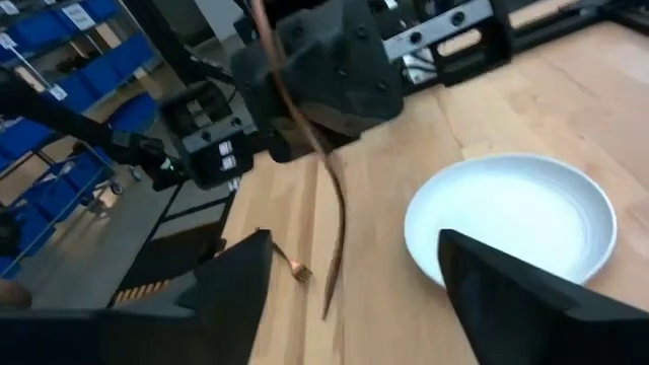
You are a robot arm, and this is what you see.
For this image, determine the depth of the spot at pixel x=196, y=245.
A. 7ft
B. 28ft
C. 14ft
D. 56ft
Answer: A.
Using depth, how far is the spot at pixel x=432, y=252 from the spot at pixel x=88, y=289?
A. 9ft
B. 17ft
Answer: A.
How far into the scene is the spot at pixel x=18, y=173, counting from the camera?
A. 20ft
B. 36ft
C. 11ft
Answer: C.
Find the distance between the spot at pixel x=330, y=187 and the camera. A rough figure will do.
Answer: 2ft.
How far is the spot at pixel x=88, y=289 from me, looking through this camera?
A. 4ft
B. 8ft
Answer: B.
